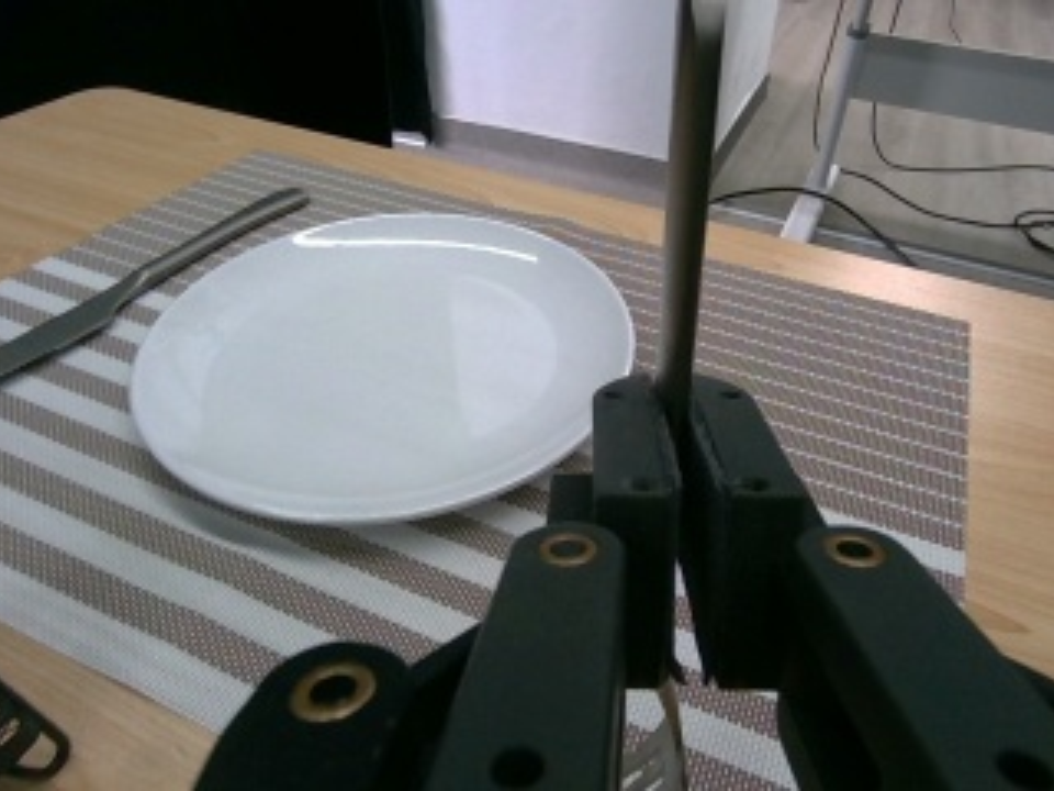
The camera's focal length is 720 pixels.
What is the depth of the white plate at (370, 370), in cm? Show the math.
Actual size ≈ 19.6 cm
Edge pixels: (133, 399), (633, 337)
Size in the image = √((633 − 133)² + (399 − 337)²) = 504 px
Depth = focal length × actual size / size in the image = 720 × 19.6 / 504 = 28.0 cm
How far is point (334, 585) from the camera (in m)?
0.231
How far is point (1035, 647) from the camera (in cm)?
22.6
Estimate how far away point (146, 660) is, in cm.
20.9
